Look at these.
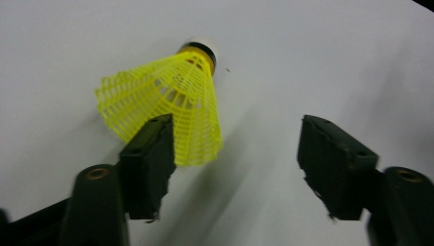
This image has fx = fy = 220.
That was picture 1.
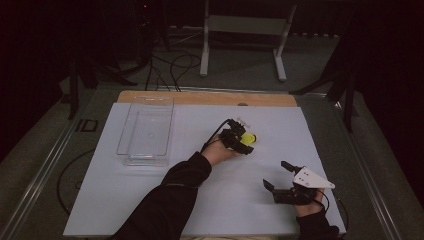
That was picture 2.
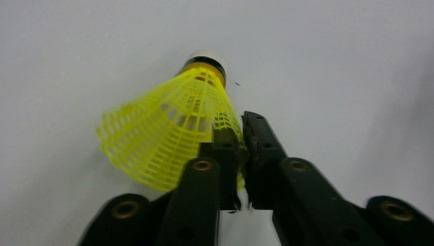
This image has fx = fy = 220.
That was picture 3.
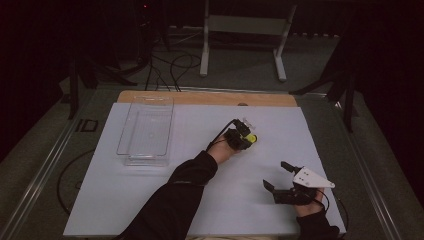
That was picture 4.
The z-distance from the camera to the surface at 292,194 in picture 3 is 2.4 inches.
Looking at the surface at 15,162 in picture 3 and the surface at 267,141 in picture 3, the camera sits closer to the surface at 267,141 in picture 3.
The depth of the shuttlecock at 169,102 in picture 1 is 5.6 inches.
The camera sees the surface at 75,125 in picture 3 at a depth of 5.0 inches.
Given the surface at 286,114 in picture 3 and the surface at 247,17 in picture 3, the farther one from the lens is the surface at 247,17 in picture 3.
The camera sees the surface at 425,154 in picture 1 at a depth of 6.6 inches.
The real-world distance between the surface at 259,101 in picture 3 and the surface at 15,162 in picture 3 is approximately 5.5 inches.
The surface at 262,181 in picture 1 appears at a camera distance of 5.4 inches.
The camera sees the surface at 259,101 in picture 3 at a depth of 5.7 inches.
